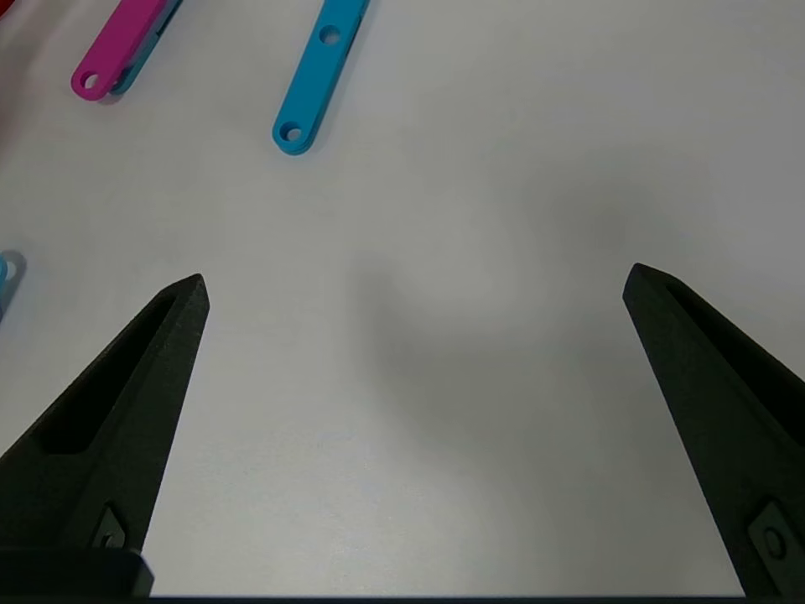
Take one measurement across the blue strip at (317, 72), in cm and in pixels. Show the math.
Real size ≈ 2.0 cm
Edge pixels: (298, 65), (337, 80)
Apparent size = √((337 - 298)² + (80 - 65)²) = 42 px
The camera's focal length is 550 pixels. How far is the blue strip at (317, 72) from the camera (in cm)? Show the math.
Depth = focal length · real size / apparent size = 550 · 2.0 / 42 = 26.2 cm
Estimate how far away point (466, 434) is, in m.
0.215
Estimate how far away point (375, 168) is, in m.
0.243
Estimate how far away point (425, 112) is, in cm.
24.4
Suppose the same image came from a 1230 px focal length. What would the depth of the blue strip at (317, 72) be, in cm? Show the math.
Depth = focal length · real size / apparent size = 1230 · 2.0 / 42 = 58.6 cm
